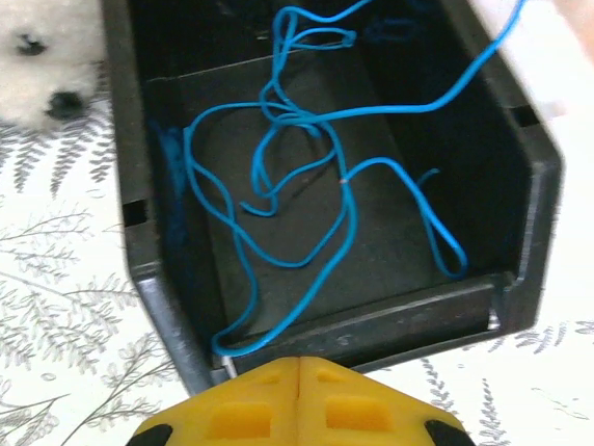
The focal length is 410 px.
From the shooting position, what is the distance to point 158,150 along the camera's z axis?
12.6cm

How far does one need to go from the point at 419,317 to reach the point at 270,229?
78mm

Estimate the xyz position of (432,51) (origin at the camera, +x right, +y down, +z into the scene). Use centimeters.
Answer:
(4.9, -6.2, 14.6)

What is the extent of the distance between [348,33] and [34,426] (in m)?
0.230

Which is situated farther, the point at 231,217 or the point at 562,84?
the point at 562,84

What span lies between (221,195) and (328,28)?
102 millimetres

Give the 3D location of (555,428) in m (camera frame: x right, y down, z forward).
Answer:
(0.101, 0.081, 0.157)

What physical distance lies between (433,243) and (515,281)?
0.171 ft

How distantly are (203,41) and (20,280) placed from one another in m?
0.141

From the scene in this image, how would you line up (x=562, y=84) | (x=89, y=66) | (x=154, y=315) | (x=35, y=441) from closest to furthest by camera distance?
(x=154, y=315) → (x=35, y=441) → (x=89, y=66) → (x=562, y=84)

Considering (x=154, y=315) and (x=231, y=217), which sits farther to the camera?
(x=231, y=217)

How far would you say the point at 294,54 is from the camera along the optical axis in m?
0.220

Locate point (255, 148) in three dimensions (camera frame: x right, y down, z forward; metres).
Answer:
(-0.020, -0.037, 0.199)

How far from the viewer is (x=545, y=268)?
0.128 metres

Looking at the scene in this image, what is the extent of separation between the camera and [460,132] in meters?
0.141

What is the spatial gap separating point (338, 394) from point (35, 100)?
18.8cm

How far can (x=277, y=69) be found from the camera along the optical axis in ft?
0.673

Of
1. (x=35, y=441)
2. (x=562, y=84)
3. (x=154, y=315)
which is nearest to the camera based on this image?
(x=154, y=315)

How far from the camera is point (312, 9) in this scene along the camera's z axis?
0.639 feet

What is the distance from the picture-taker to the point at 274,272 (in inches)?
6.96

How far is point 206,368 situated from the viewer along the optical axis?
0.119 m

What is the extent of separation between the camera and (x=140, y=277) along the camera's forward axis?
0.334 feet

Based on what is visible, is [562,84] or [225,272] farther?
[562,84]
